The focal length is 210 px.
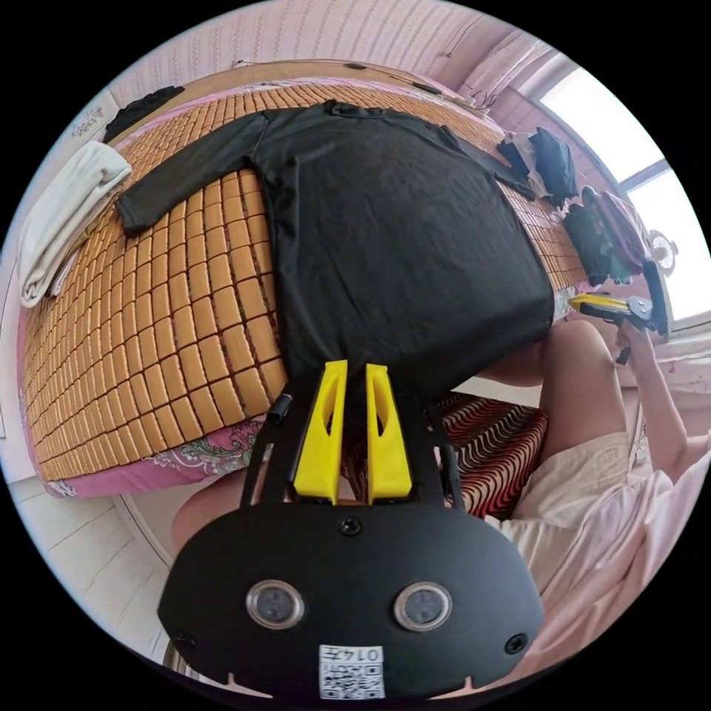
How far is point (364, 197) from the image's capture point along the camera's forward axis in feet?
0.654

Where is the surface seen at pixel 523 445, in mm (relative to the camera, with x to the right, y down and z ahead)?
(245, 122, 235)

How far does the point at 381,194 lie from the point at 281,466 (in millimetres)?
285

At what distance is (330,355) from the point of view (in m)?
0.176

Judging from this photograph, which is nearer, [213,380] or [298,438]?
[298,438]

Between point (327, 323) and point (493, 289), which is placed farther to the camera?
point (493, 289)

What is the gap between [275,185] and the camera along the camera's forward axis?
0.174 meters

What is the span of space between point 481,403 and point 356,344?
11.91 inches

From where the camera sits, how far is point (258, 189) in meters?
0.179

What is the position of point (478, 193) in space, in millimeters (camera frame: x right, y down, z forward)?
(215, -301, 260)

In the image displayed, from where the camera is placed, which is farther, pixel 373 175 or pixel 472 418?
pixel 472 418

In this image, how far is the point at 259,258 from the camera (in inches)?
6.89

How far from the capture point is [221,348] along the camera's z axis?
0.160 m

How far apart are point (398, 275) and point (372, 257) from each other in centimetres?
3.2

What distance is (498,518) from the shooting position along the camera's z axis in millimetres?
216

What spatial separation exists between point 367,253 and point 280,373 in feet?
0.468

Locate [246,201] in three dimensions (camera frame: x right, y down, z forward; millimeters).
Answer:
(-127, -183, 175)

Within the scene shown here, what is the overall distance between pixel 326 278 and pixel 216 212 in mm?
162

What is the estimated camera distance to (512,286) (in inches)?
9.62

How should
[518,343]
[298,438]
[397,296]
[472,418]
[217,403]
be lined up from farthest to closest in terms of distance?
[472,418]
[518,343]
[397,296]
[217,403]
[298,438]

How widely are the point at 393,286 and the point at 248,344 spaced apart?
0.146 meters

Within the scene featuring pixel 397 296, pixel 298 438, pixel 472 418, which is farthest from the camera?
pixel 472 418

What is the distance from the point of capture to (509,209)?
0.907ft
